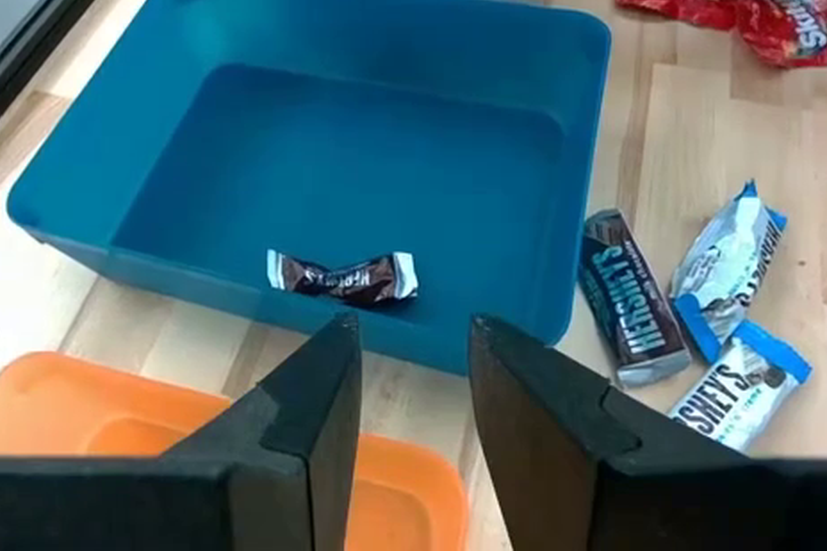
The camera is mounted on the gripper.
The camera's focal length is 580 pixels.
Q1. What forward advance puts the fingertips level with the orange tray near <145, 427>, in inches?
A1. about 5.0 in

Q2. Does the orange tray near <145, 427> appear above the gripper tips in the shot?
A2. no

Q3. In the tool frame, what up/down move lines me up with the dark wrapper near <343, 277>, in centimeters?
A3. 6.0 cm down

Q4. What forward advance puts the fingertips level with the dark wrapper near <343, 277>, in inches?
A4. about 6.4 in

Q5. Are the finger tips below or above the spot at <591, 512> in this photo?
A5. above

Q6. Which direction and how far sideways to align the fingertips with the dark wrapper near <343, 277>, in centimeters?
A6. 2.1 cm to the left

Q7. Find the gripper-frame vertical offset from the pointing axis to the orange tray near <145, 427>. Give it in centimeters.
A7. 12.2 cm down

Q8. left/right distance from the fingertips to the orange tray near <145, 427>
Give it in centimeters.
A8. 11.4 cm to the left

